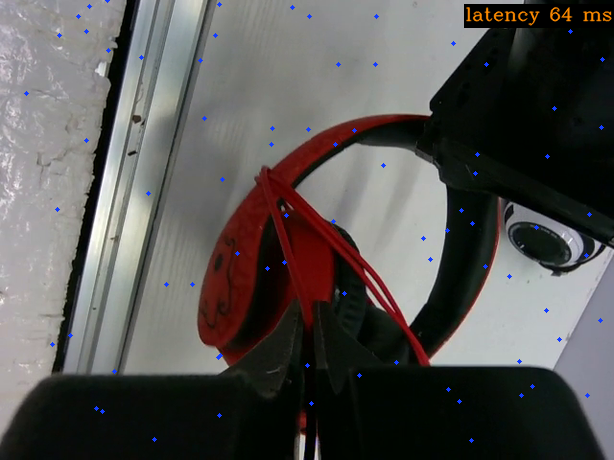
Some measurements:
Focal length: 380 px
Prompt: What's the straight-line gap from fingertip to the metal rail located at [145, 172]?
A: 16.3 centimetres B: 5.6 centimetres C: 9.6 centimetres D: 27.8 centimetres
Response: A

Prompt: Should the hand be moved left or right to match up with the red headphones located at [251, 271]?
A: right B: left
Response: B

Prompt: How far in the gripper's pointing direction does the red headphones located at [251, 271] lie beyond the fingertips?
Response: 1.6 centimetres

